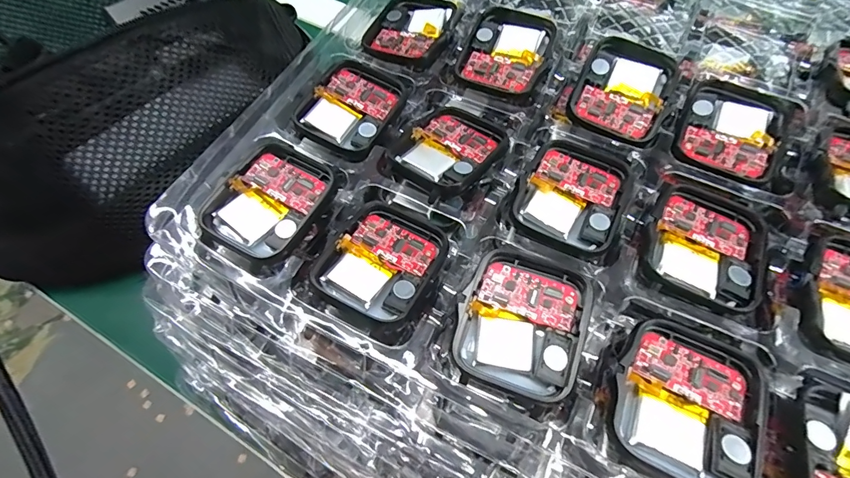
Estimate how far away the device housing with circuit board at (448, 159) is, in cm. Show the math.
Edge pixels: (490, 122), (432, 201)
True span: about 3.9 cm
Apparent span = sqrt((490 - 432)^2 + (201 - 122)^2) = 98 px
Focal length: about 400 px
Depth = focal length * true span / apparent span = 400 * 3.9 / 98 = 15.9 cm
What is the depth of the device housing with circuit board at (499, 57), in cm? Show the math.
Edge pixels: (526, 12), (493, 94)
True span: about 4.0 cm
Apparent span = sqrt((526 - 493)^2 + (94 - 12)^2) = 88 px
Depth = focal length * true span / apparent span = 400 * 4.0 / 88 = 18.2 cm
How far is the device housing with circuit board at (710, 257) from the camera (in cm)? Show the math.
Edge pixels: (705, 190), (705, 307)
True span: about 4.1 cm
Apparent span = 307 - 190 = 117 px
Depth = focal length * true span / apparent span = 400 * 4.1 / 117 = 14.0 cm
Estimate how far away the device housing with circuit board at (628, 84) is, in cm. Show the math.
Edge pixels: (639, 44), (604, 135)
True span: about 4.1 cm
Apparent span = sqrt((639 - 604)^2 + (135 - 44)^2) = 97 px
Depth = focal length * true span / apparent span = 400 * 4.1 / 97 = 16.9 cm
